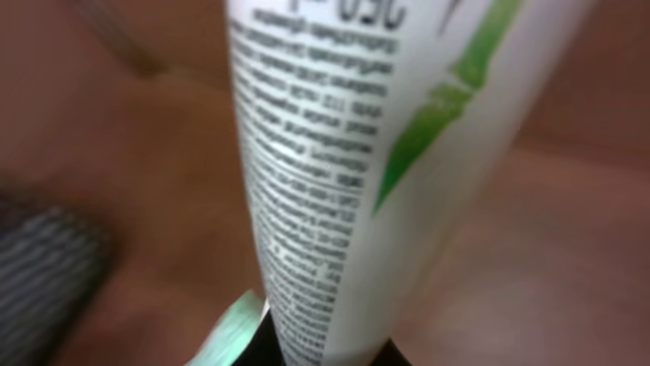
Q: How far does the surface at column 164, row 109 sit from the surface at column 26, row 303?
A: 0.428 metres
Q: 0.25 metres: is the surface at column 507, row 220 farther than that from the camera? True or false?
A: True
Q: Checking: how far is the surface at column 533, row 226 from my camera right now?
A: 0.391 metres
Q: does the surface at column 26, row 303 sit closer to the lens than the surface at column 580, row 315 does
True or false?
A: False
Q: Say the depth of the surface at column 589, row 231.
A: 0.372 metres
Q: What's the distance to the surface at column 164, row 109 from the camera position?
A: 0.708 metres
